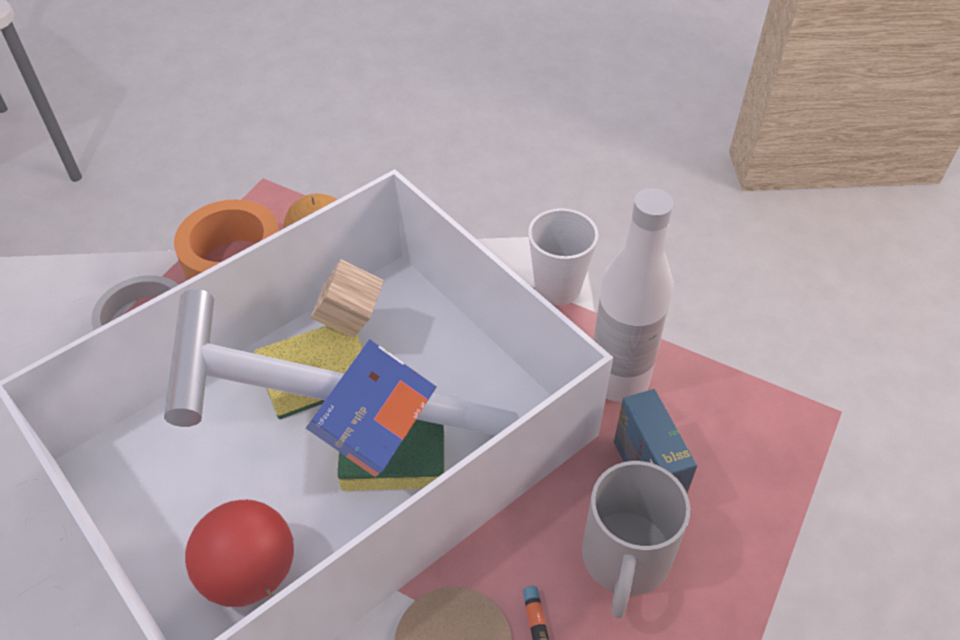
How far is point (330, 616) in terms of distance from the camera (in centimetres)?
68.8

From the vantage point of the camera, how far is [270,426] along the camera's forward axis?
842 millimetres

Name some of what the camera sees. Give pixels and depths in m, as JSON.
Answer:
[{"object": "box", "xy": [653, 437], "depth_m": 0.751}, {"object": "block", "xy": [347, 299], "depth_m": 0.823}]

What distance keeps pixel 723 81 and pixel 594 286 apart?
0.847 m

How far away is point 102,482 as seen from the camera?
80.5 centimetres

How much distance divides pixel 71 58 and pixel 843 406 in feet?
7.229

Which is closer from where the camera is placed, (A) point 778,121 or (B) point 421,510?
(B) point 421,510

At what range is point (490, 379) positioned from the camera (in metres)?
0.875

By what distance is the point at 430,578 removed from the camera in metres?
0.751

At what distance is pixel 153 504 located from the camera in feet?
2.596

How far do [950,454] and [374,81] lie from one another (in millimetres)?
1668

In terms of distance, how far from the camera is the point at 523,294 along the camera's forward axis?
2.631 feet

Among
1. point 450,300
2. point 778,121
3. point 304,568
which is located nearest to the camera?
point 304,568

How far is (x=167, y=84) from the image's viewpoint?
2473 mm

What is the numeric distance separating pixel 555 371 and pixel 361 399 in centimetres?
19.2

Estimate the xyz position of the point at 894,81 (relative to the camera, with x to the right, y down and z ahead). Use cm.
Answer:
(89.6, -51.6, 196.7)

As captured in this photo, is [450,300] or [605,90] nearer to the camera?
[450,300]

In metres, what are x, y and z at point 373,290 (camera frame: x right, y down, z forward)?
(-0.098, -0.027, 0.840)
